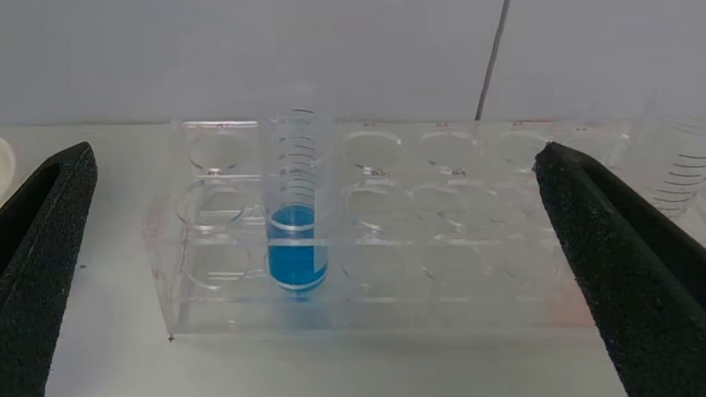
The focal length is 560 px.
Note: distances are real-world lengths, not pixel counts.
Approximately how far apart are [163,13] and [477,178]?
0.22 m

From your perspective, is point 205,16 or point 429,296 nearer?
point 429,296

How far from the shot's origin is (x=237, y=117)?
1.313 ft

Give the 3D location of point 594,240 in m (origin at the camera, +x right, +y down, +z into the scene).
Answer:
(0.042, 0.007, 0.107)

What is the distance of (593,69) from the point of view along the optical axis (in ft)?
1.33

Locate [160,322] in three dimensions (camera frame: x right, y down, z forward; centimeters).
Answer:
(-10.1, 6.5, 28.4)

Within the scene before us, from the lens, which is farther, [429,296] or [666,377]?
[429,296]

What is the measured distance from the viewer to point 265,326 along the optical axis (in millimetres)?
285

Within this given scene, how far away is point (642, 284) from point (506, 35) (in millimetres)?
314

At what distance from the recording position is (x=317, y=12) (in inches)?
13.78

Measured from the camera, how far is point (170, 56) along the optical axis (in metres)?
0.36

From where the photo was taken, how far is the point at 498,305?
0.969ft

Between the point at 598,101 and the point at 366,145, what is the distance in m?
0.18

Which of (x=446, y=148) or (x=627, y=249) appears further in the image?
(x=446, y=148)

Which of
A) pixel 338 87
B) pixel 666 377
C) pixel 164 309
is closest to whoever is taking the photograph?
pixel 666 377

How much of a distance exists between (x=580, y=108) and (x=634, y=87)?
0.04 meters

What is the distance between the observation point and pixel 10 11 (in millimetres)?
325

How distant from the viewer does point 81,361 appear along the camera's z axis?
0.861 feet

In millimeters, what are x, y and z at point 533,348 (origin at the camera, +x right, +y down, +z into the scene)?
(86, 73, 290)

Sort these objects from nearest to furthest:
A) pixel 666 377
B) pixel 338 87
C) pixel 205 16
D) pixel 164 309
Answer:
pixel 666 377, pixel 164 309, pixel 205 16, pixel 338 87

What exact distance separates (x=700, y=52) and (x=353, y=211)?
27.2 centimetres

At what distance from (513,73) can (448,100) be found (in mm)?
46

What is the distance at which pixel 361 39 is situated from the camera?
366 millimetres
